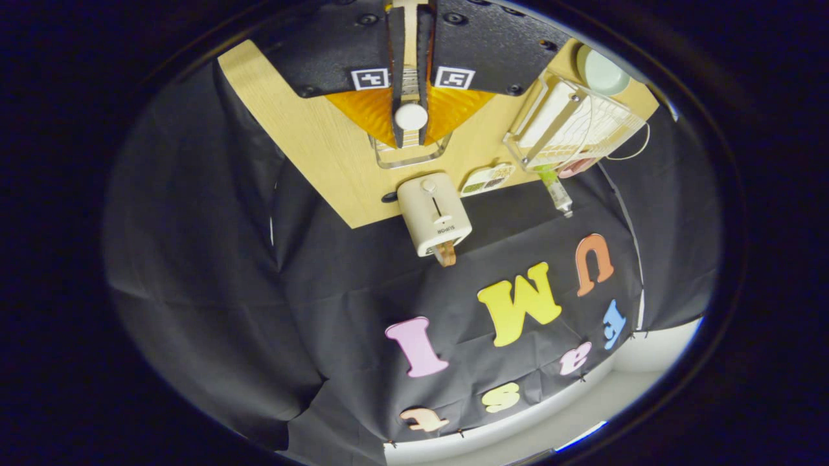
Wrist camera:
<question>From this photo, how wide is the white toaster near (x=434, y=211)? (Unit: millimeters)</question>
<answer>The white toaster near (x=434, y=211): about 121 mm.</answer>
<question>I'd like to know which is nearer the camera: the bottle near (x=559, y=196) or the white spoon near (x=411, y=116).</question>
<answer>The white spoon, by the look of it.</answer>
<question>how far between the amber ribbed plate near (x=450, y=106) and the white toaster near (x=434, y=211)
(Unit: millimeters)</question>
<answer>roughly 308 mm</answer>
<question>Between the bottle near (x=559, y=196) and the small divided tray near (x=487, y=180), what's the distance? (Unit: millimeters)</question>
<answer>I'd say 258 mm.</answer>
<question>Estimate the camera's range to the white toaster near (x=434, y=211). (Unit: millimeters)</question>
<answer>It's 390 mm away.</answer>
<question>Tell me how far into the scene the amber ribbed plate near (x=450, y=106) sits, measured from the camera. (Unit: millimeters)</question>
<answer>About 85 mm.</answer>
